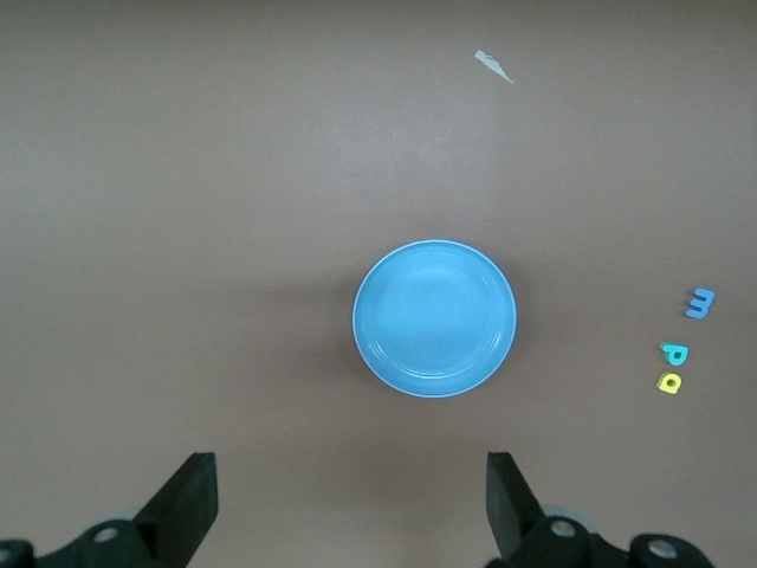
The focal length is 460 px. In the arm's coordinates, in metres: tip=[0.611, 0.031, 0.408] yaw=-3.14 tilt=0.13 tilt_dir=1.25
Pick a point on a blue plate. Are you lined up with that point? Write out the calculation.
Blue plate: at (434, 317)
Going straight down, the gripper lands at: (387, 269)
Offset right in the picture ≈ 0.057 m
Offset up in the picture ≈ -0.062 m
Picture right, in the arm's axes = (cos(yaw), sin(yaw)) = (cos(-3.14), sin(-3.14)) = (-1.000, -0.002)
Picture up, in the arm's axes = (-sin(yaw), cos(yaw)) = (0.002, -1.000)
Move = offset right × picture right + offset up × picture up = 0.057 × (-1.000, -0.002) + (-0.062) × (0.002, -1.000) = (-0.057, 0.062) m
Goal = tip + move = (0.611, 0.031) + (-0.057, 0.062) = (0.554, 0.093) m
Length of the move = √((-0.057)² + 0.062²) = 0.084 m
Lined up (within 0.02 m)? 0.084 ≥ 0.02, so no
